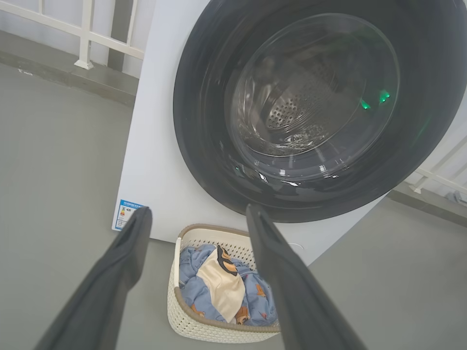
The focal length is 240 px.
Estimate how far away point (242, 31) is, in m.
0.331
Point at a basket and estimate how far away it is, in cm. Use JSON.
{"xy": [186, 325], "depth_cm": 43.8}
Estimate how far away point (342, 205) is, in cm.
50.5
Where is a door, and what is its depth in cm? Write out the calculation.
Position in the image: (430, 73)
Edge pixels: (173, 111), (457, 111)
Size in the image = 457 - 173 = 284 px
True size: about 45.7 cm
Depth = focal length * true size / size in the image = 240 * 45.7 / 284 = 38.6 cm
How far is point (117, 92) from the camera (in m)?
1.084
